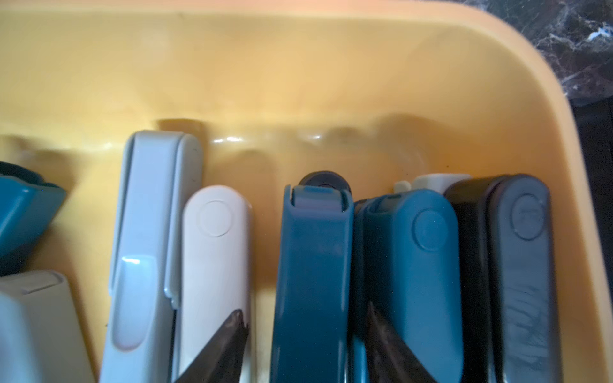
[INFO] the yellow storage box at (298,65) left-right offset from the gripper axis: left by 0.3 centimetres
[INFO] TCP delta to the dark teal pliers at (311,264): right by 0.3 centimetres, up by 3.2 centimetres, back by 0.3 centimetres
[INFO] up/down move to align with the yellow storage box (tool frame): up by 9.3 centimetres
